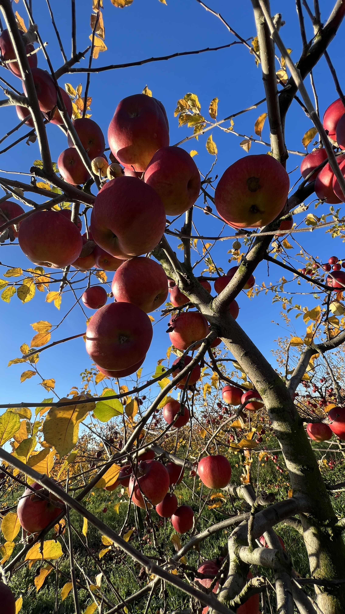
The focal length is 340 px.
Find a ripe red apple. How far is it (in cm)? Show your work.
Pixel: (128, 218)
Edge pixels: (126, 177), (127, 259)
Span in pixels = sqrt((127 - 126)**2 + (259 - 177)**2) = 82 px
Actual span ~ 8.2 cm
Depth = focal length * actual span / span in pixels = 340 * 8.2 / 82 = 34.0 cm
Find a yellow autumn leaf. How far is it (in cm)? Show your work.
Pixel: (65, 424)
Edge pixels: (53, 445), (83, 395)
Span in pixels = sqrt((83 - 53)**2 + (445 - 395)**2) = 58 px
Actual span ~ 5.6 cm
Depth = focal length * actual span / span in pixels = 340 * 5.6 / 58 = 32.8 cm
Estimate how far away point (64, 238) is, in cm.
43.0
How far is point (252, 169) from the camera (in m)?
0.356
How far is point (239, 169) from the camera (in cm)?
36.3
